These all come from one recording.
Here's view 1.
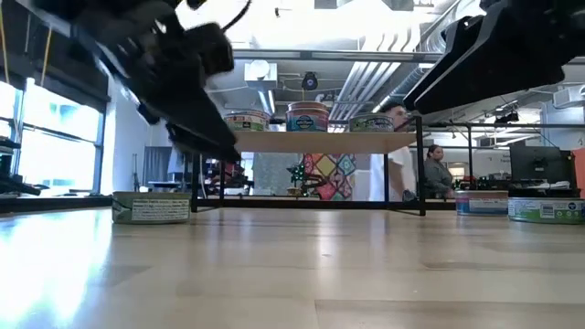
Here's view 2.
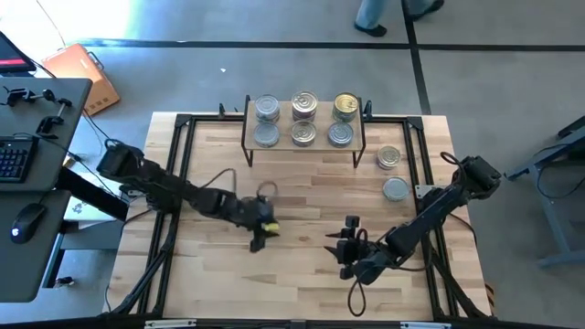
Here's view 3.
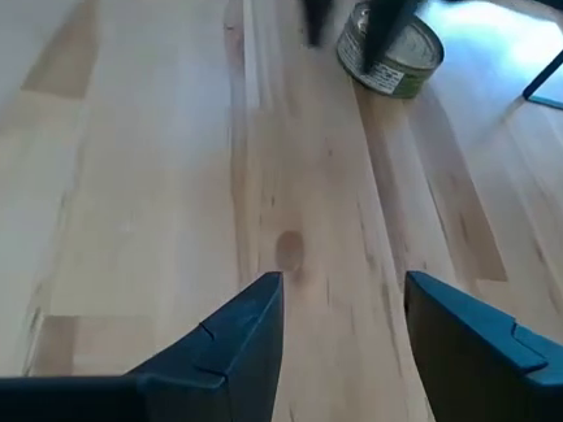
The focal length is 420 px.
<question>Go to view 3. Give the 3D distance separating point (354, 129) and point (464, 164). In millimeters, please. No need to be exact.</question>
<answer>Approx. 96 mm.</answer>
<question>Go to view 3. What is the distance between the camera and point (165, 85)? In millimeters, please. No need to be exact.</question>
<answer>Approx. 273 mm.</answer>
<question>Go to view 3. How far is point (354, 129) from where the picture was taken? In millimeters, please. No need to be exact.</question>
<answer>Approx. 306 mm.</answer>
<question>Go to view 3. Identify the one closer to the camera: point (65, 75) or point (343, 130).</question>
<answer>Point (65, 75).</answer>
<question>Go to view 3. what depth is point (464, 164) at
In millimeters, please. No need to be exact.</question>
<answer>Approx. 324 mm.</answer>
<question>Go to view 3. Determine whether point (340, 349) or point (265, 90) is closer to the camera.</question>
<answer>Point (340, 349).</answer>
